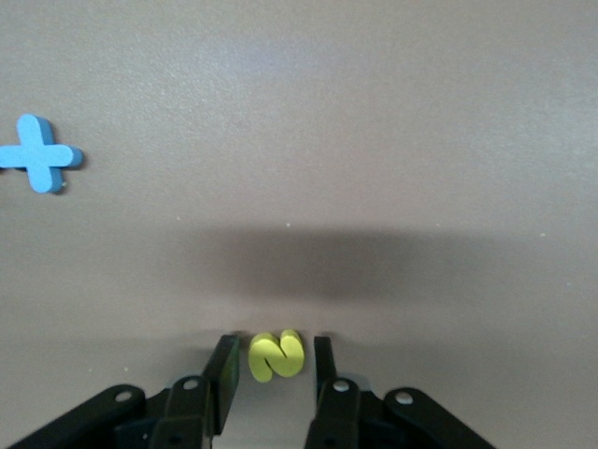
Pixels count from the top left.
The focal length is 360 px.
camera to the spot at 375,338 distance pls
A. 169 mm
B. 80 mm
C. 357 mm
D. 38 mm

A.

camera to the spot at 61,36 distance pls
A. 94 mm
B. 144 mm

B.

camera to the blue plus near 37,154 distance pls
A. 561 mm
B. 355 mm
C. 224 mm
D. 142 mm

D.

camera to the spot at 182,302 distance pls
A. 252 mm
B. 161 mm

B.

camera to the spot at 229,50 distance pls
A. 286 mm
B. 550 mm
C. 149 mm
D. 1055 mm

C.

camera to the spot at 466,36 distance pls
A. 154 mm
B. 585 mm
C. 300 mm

A.

